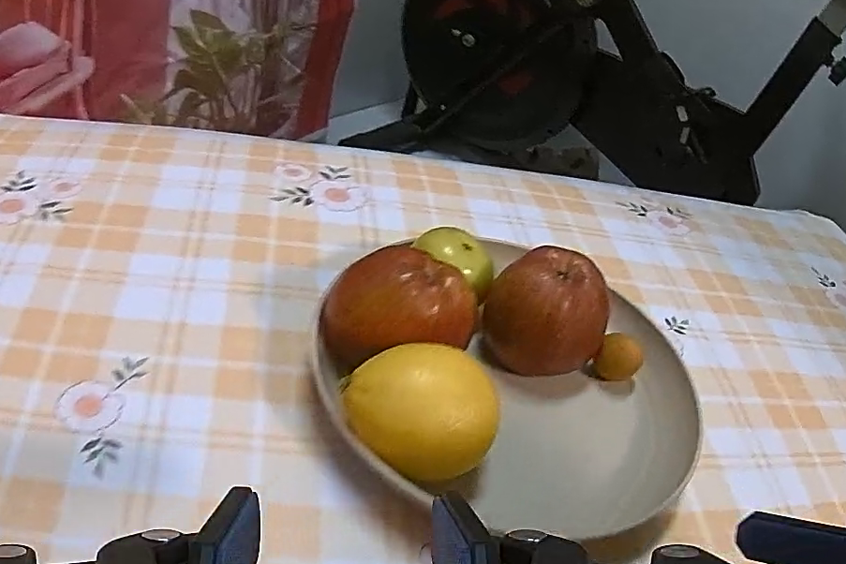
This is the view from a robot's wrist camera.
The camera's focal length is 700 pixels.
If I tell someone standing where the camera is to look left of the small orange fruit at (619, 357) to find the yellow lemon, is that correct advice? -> yes
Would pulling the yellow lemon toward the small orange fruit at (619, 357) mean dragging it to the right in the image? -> yes
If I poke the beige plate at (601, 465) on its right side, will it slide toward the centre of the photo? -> yes
